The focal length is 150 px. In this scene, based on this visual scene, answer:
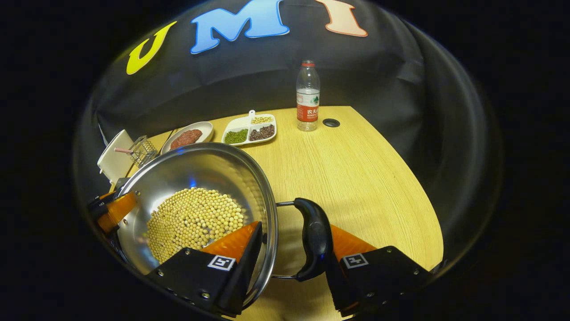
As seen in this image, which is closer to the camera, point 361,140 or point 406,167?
point 406,167

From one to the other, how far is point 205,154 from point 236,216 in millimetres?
98

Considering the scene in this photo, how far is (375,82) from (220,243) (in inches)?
25.64

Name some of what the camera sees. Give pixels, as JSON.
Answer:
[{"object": "water bottle", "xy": [307, 96]}]

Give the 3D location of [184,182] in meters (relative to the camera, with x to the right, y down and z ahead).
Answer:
(-0.164, 0.033, 0.186)

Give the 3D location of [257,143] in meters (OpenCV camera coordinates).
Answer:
(-0.069, -0.057, 0.343)

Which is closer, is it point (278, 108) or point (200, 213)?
point (200, 213)

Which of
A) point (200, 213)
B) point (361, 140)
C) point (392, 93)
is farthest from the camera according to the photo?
point (392, 93)

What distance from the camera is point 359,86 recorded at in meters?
0.41

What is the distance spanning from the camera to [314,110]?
1.061 ft

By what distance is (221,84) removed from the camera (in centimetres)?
37.7

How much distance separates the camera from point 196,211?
163 mm

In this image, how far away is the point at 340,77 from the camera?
38.3cm

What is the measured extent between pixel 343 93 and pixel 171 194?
1.957ft

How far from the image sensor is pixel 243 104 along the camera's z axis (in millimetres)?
449

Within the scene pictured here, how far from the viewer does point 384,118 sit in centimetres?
47.2

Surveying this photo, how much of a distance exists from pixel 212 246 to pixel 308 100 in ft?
1.14

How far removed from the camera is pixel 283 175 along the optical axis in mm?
265
